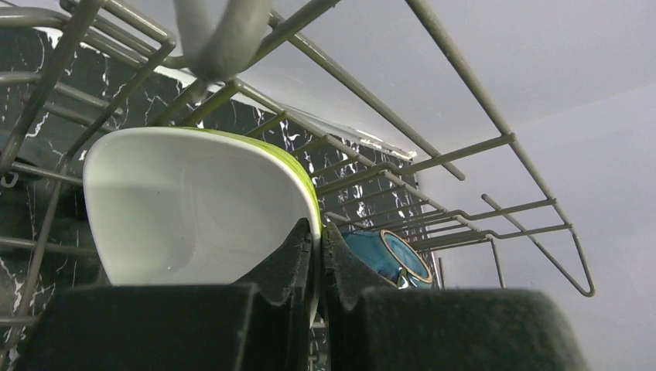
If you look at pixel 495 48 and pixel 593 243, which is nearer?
pixel 495 48

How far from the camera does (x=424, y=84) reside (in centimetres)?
47.4

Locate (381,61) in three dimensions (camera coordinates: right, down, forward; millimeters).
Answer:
(73, -155, 405)

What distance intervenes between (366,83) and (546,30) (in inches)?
8.74

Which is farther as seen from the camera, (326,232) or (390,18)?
(390,18)

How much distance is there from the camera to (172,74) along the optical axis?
0.309 m

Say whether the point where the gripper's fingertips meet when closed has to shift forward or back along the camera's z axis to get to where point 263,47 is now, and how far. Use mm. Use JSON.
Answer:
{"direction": "back", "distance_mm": 41}

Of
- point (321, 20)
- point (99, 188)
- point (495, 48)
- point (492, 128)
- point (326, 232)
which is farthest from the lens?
point (492, 128)

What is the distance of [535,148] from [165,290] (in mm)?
752

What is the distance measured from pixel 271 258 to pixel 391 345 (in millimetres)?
73

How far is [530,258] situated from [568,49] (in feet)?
1.240

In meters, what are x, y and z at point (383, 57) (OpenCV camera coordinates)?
(0.073, -0.156, 0.397)

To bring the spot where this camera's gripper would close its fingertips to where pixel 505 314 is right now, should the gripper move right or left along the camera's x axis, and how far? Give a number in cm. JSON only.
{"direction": "right", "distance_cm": 2.0}

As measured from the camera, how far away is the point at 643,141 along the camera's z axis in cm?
54.9

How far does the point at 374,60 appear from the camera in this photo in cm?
40.0

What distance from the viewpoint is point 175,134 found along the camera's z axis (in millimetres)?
139

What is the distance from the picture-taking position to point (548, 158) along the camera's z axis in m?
0.628

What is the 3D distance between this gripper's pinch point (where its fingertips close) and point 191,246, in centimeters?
7.5

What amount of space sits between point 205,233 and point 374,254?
0.140 meters

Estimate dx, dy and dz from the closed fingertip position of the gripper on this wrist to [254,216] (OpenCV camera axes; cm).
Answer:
(-3.1, -0.4, 1.6)

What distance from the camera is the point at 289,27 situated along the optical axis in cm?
10.2

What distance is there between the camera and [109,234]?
166 mm

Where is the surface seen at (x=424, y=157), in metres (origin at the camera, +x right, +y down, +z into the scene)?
(0.239, -0.073, 0.780)

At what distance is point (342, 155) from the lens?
50.4cm

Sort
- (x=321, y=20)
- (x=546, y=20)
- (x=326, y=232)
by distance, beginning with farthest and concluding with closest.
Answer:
(x=546, y=20) → (x=321, y=20) → (x=326, y=232)

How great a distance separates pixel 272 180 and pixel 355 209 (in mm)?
354

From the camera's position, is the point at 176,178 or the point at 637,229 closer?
the point at 176,178
